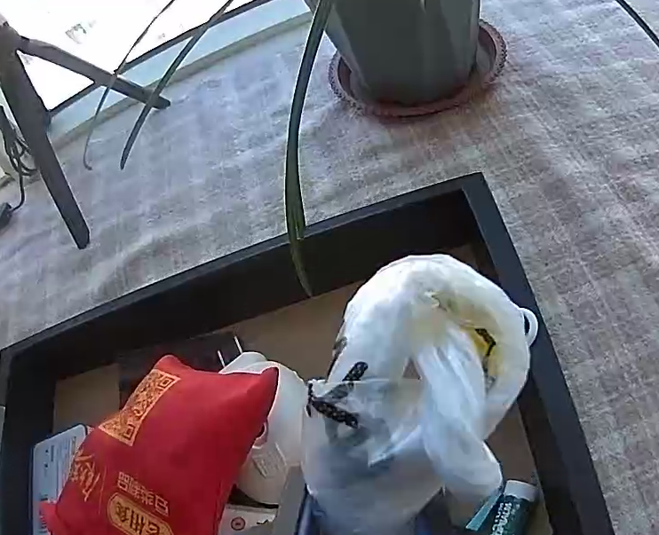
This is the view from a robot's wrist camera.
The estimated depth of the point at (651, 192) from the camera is 0.287 m.
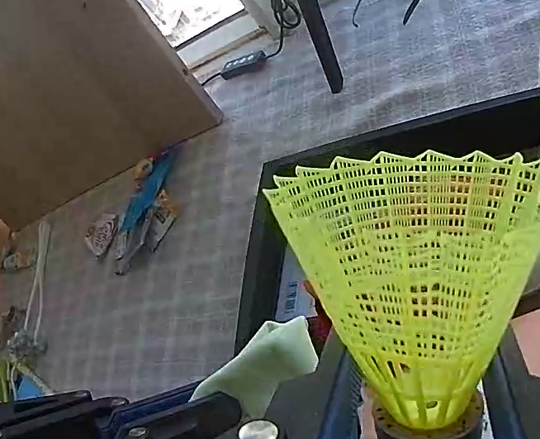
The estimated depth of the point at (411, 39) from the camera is 0.453 m.
